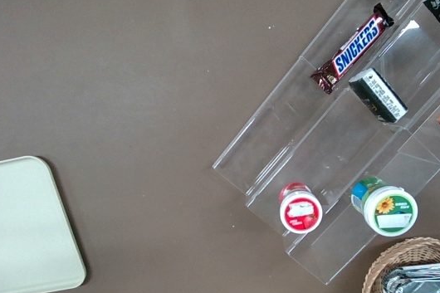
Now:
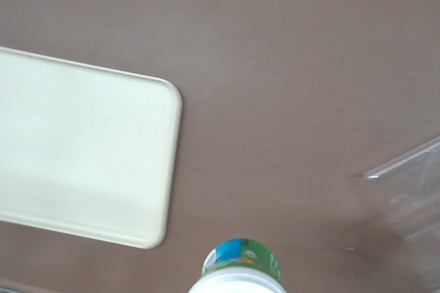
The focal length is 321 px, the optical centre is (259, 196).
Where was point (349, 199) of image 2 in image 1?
[212, 188]
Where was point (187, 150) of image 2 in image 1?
[73, 200]
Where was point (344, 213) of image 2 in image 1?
[214, 200]
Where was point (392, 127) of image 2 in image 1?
[216, 118]
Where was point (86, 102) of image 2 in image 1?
out of view
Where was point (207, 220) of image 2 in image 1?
[113, 247]
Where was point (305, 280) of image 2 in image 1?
[211, 264]
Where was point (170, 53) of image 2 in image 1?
[24, 133]
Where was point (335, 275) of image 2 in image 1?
[232, 252]
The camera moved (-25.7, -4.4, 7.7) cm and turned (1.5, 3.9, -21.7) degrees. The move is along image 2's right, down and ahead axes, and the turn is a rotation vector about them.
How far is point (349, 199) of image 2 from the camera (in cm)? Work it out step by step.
Match in image 1: (212, 188)
Lens distortion: small
Without the rotation = (212, 188) rotated by (-1.5, -3.9, 21.7) degrees = (195, 175)
Shift in x = 195 - 349 = -154 px
Pixels from centre = 195 - 259 = -64 px
Depth = (focal length * move right - pixels from centre * move ahead) / shift = (321 * (-25.7) - (-64) * 7.7) / (-154) = (-8249.7 - (-492.8)) / (-154) = -7756.9 / (-154) = 50.4 cm
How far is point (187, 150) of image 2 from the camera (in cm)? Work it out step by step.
Match in image 1: (73, 200)
Lens distortion: small
Without the rotation = (73, 200) rotated by (-1.5, -3.9, 21.7) degrees = (54, 132)
Shift in x = 54 - 187 = -133 px
Pixels from centre = 54 - 259 = -205 px
Depth = (focal length * move right - pixels from centre * move ahead) / shift = (321 * (-25.7) - (-205) * 7.7) / (-133) = (-8249.7 - (-1578.5)) / (-133) = -6671.2 / (-133) = 50.2 cm
